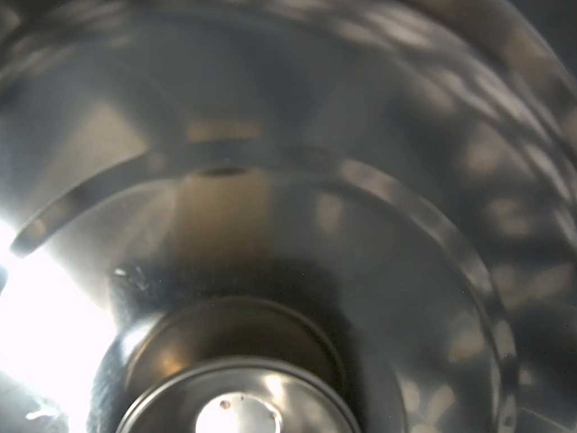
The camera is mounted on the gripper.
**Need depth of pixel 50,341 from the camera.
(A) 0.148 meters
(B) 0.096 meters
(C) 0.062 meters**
(B)

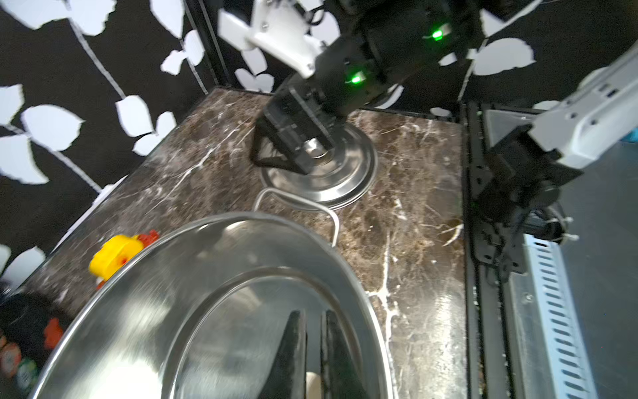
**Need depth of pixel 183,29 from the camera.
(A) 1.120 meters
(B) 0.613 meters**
(B)

